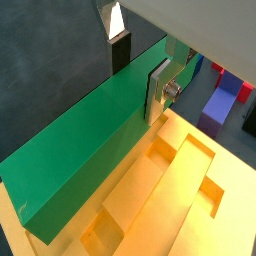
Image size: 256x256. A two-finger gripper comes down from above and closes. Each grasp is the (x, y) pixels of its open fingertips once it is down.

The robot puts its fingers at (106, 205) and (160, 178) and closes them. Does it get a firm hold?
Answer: No

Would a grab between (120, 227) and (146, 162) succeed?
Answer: No

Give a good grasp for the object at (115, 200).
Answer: [[116, 173], [154, 213]]

